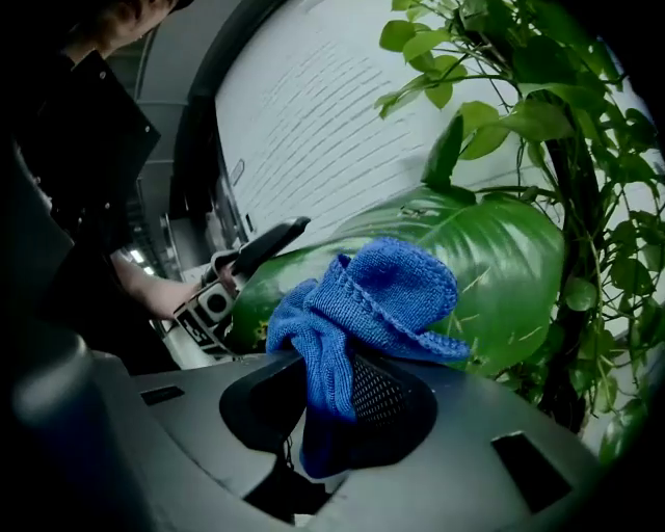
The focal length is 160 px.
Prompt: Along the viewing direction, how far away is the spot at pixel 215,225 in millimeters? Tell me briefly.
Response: 2306 millimetres or so.

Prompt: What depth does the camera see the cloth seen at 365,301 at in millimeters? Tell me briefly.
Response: It's about 79 millimetres away.

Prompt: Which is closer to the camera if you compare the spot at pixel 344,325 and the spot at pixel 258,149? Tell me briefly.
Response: Should be the spot at pixel 344,325.

